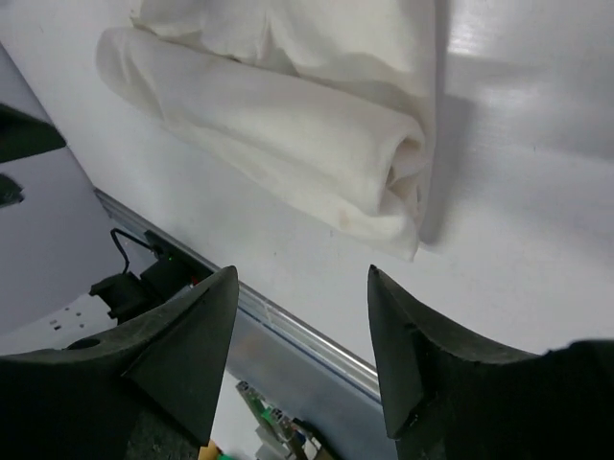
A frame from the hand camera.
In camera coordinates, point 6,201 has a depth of 17.4 cm.
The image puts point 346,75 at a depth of 18.6 cm.
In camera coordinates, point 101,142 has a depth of 55.8 cm.
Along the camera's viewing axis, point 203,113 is 23.7 cm out.
